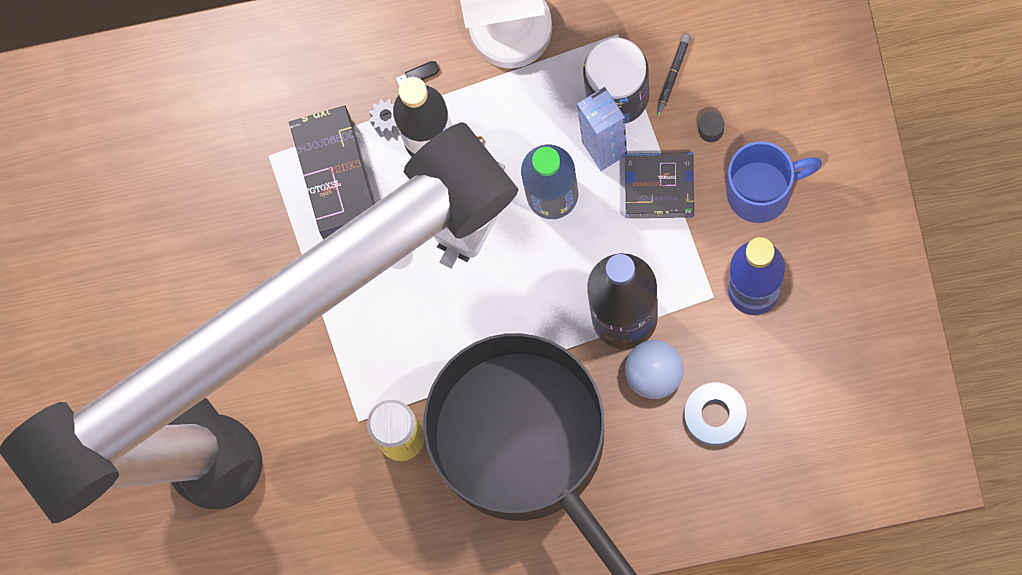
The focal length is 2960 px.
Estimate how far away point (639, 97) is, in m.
3.337
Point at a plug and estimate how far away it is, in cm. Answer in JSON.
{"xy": [420, 71], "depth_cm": 344.4}
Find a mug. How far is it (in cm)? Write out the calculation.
Location: (763, 180)
Opposite edges: (734, 211), (785, 152)
Span in the image = √((785 − 734)² + (211 − 152)²) = 78 px
Real span ≈ 8.9 cm
Distance from the camera = focal length × real span / span in the image = 2960 × 8.9 / 78 = 337.7 cm
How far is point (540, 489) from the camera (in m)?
3.354
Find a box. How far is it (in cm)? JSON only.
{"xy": [602, 128], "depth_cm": 323.5}
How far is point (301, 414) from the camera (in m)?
3.390
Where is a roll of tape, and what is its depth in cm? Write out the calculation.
Location: (720, 396)
Opposite edges: (715, 382), (715, 445)
Span in the image = 445 − 382 = 63 px
Real span ≈ 7.1 cm
Distance from the camera = focal length × real span / span in the image = 2960 × 7.1 / 63 = 333.6 cm
